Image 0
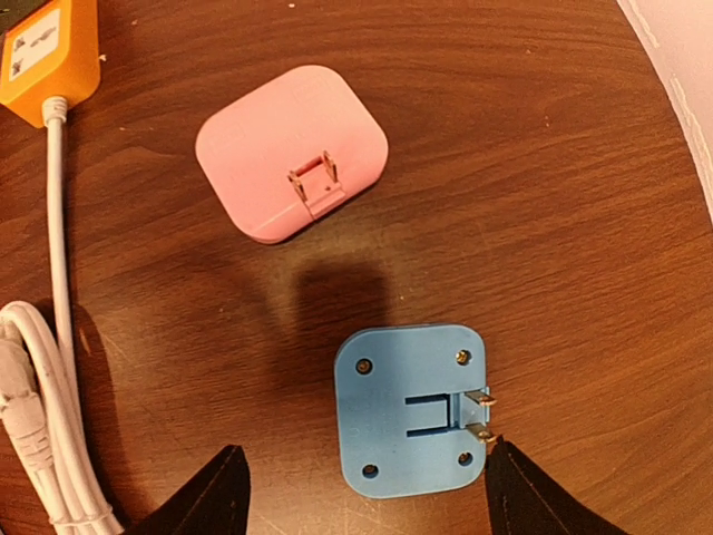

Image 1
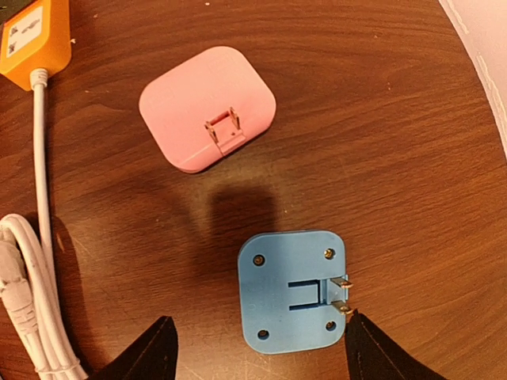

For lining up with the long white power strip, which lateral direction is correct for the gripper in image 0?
left

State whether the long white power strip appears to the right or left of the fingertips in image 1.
left

